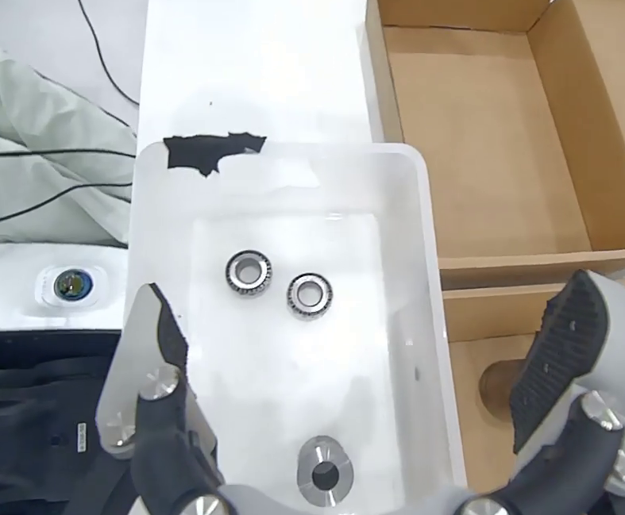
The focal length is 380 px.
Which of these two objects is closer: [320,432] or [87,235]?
[320,432]

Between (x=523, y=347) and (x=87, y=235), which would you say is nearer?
(x=523, y=347)

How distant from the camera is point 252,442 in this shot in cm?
29.7

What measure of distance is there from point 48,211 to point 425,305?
0.58 metres

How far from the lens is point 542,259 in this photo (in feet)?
0.89

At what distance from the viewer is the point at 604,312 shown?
76mm

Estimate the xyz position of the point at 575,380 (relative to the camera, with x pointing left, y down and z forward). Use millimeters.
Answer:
(-57, 27, 74)

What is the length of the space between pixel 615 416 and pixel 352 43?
17.44 inches

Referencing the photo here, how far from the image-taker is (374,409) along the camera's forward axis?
305 mm

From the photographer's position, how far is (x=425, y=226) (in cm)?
25.2

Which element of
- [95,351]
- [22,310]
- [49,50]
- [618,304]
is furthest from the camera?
[49,50]

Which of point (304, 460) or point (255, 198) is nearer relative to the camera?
point (304, 460)

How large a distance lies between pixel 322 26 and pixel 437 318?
359 millimetres

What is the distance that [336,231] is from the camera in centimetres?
35.0

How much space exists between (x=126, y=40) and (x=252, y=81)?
3.206 ft

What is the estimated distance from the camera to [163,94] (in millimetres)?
393

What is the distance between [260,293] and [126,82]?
3.340 ft

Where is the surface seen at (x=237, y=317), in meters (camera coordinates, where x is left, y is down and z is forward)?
(0.063, 0.050, 0.327)

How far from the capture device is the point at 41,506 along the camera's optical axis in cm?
56.4

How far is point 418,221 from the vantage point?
0.26m

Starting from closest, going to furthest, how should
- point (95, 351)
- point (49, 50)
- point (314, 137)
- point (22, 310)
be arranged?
1. point (314, 137)
2. point (22, 310)
3. point (95, 351)
4. point (49, 50)

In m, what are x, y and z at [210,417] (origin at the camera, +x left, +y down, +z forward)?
(0.080, 0.125, 0.303)

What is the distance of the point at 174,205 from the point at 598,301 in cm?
32.1
